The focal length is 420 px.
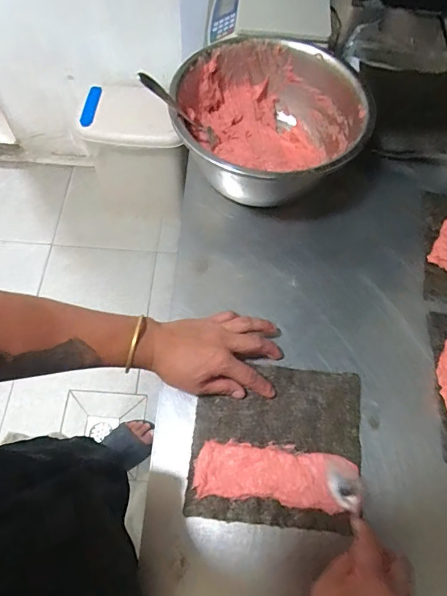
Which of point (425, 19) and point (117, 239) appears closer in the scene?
point (425, 19)

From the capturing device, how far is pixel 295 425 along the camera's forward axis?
51.2 centimetres

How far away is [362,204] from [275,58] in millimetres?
277

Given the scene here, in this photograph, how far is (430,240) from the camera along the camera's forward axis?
638mm

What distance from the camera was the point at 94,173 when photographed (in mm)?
1721

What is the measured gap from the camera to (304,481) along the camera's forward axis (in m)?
0.475

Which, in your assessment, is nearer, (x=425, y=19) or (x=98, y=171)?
(x=425, y=19)

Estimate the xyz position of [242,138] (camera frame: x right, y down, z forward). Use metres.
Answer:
(0.029, -0.254, 0.660)

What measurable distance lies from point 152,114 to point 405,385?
1108 millimetres

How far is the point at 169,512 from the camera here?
46.3 cm

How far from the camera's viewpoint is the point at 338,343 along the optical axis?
56.6cm

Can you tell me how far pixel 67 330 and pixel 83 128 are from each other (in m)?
1.022

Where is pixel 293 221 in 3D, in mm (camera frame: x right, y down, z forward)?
(109, -118, 646)

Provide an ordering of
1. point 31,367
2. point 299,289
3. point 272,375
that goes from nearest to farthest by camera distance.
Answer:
point 31,367 < point 272,375 < point 299,289

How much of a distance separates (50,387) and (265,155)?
1051mm

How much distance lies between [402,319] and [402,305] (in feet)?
0.075

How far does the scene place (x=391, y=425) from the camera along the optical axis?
51.8 centimetres

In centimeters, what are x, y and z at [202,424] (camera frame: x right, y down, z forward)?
(-2.6, 15.4, 50.5)

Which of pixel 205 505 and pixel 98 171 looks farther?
pixel 98 171

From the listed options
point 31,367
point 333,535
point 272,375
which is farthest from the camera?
point 272,375

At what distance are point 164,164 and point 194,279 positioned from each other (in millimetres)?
1242

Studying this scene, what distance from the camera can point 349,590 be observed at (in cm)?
35.5

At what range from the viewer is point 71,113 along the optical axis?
156.1 cm
